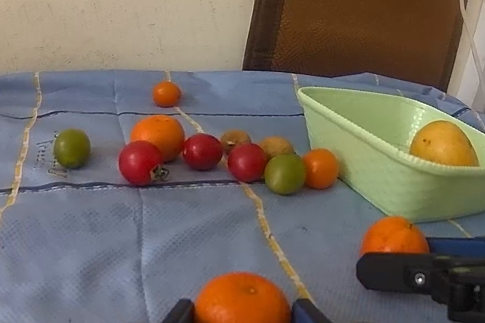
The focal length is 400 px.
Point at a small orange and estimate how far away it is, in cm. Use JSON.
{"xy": [240, 310], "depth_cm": 14.0}
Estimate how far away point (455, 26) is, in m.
0.565
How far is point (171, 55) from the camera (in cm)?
47.0
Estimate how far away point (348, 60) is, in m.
0.534
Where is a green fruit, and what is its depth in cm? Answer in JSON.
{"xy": [285, 170], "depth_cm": 27.0}
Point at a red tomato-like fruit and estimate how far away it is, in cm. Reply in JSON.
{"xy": [201, 150], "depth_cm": 28.3}
